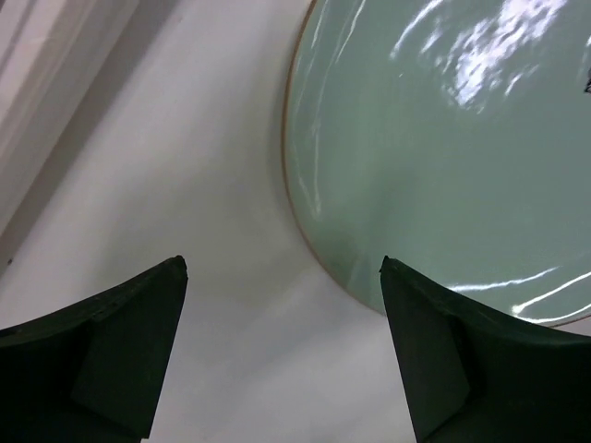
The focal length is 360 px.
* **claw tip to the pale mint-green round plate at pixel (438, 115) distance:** 9 centimetres
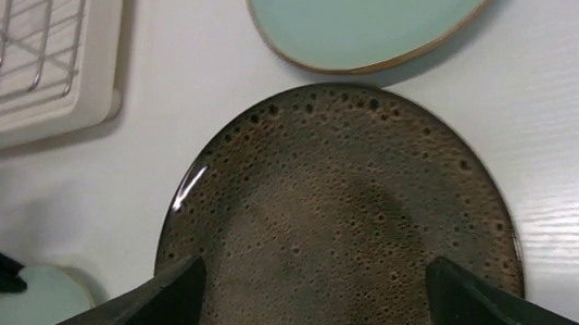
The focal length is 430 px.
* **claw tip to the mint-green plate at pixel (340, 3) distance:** 21 centimetres
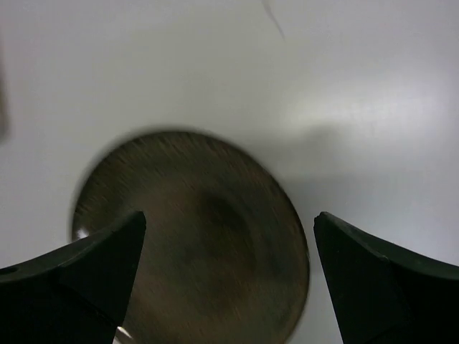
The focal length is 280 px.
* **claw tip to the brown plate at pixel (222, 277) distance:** 15 centimetres
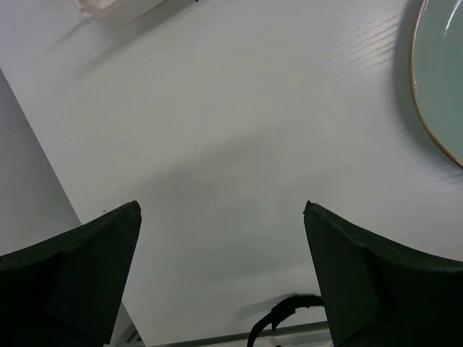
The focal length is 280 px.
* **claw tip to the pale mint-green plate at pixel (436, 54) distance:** 18 centimetres
